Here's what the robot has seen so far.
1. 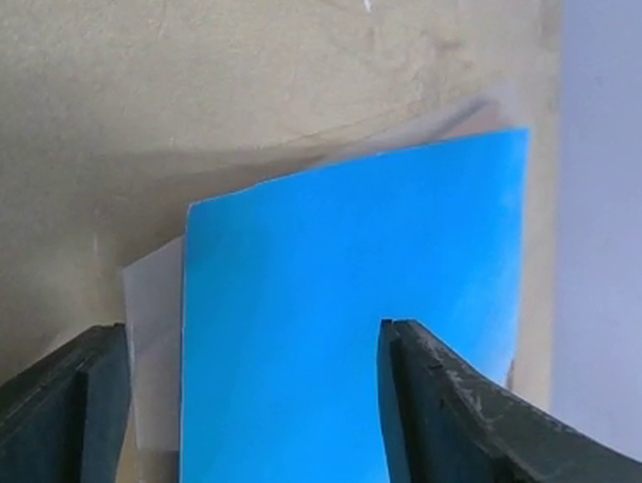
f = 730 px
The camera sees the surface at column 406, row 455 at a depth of 5 inches.
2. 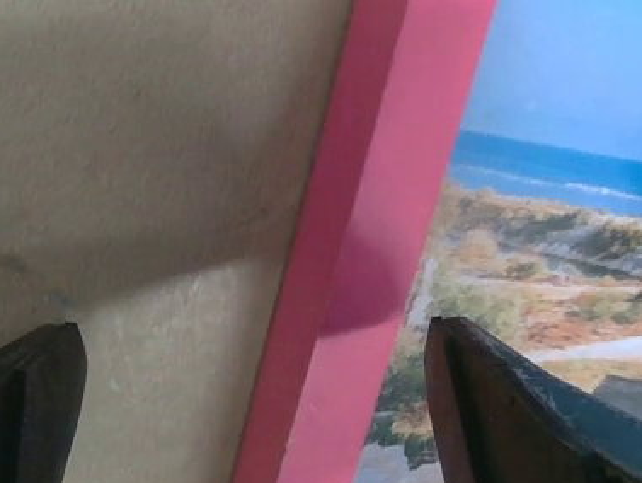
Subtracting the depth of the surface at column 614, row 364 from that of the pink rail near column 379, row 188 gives -3 inches.
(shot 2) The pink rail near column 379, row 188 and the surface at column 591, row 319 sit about 4 inches from each other.
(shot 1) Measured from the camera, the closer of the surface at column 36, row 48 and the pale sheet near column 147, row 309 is the surface at column 36, row 48.
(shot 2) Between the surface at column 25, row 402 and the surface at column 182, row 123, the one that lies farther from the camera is the surface at column 182, row 123.
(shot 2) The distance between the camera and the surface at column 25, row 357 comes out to 5 inches.
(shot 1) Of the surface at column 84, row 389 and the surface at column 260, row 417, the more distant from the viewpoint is the surface at column 260, row 417.
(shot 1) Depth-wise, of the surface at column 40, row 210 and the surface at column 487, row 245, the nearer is the surface at column 40, row 210.
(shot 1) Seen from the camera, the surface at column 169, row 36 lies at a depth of 7 inches.
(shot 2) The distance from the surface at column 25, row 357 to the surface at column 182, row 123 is 2 inches.
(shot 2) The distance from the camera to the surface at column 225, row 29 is 6 inches.
